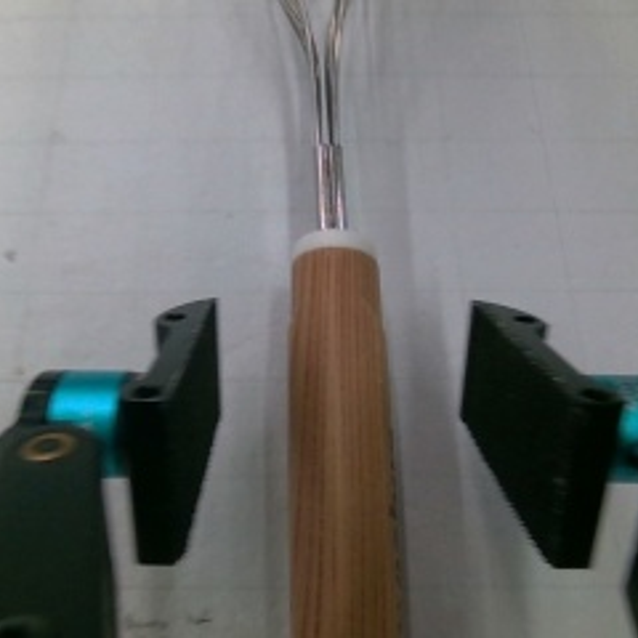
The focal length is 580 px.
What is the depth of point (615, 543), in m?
0.102
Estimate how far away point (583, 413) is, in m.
0.065
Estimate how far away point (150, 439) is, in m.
0.067
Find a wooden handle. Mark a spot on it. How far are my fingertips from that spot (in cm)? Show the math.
Where the fingertips would meet: pixel (336, 356), depth: about 11.4 cm
Wooden handle: pixel (344, 506), depth: about 9.1 cm
Forward = object depth - fingertip depth = 9.1 - 11.4 = -2.3 cm
Right of the fingertips: about -0.1 cm
Down from the fingertips: about 2.2 cm
Distance = sqrt(forward^2 + right^2 + down^2) = sqrt((-2.3)^2 + (-0.1)^2 + 2.2^2) = 3.2 cm
